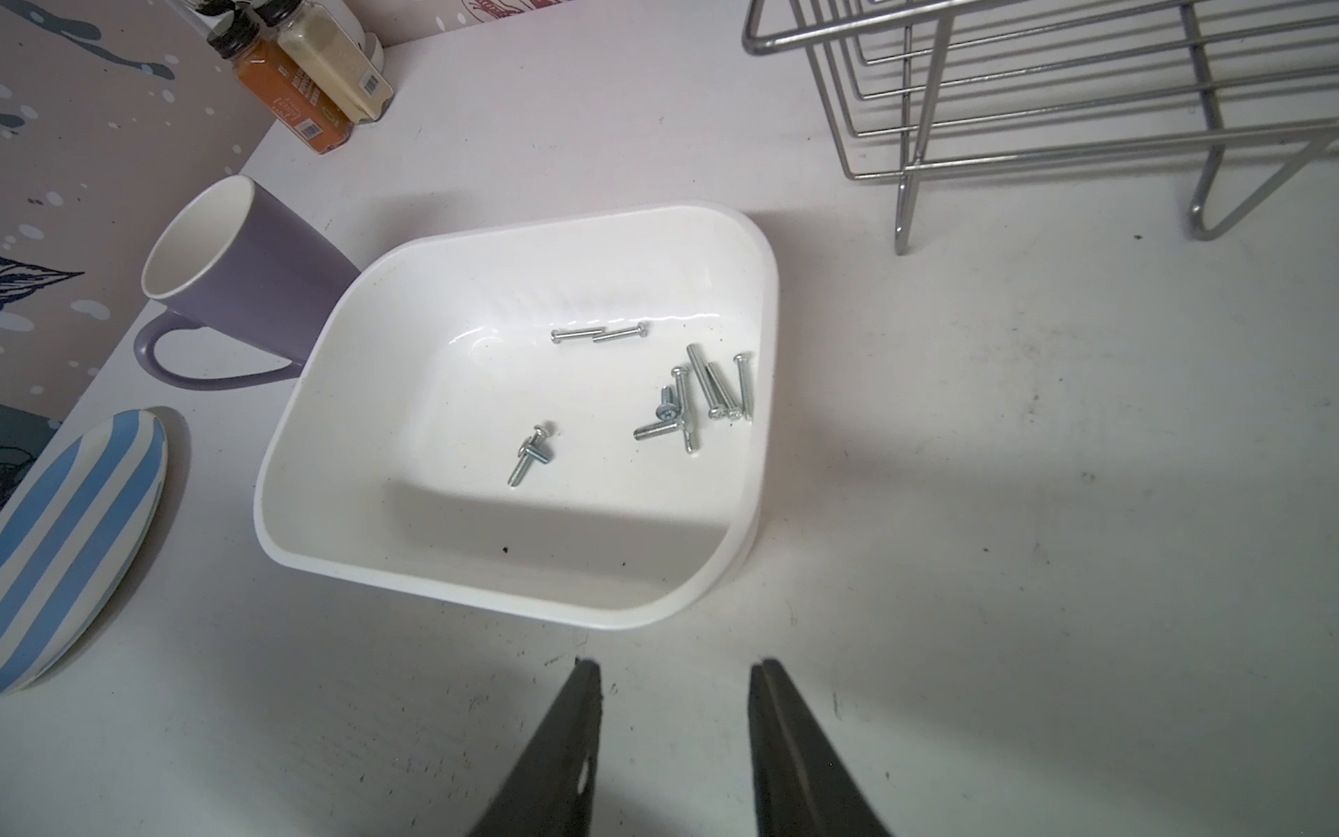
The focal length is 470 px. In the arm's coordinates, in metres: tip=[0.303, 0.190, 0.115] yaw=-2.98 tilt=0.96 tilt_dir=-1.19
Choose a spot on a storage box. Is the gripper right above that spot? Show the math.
Storage box: at (769, 289)
Where the gripper would land: (753, 675)
Error right in the image ≈ 0.024 m
Error up in the image ≈ 0.118 m
Image right, in the arm's axes = (cos(yaw), sin(yaw)) = (cos(-2.98), sin(-2.98)) = (-0.987, -0.161)
Image up, in the arm's axes = (-sin(yaw), cos(yaw)) = (0.161, -0.987)
Move = error right · image right + error up · image up = 0.024 · (-0.987, -0.161) + 0.118 · (0.161, -0.987) = (-0.005, -0.120) m
Target = tip + move = (0.303, 0.190) + (-0.005, -0.120) = (0.298, 0.070) m
Distance to move = √((-0.005)² + (-0.120)²) = 0.120 m
Lined up (within 0.02 m)? 0.120 ≥ 0.02, so no
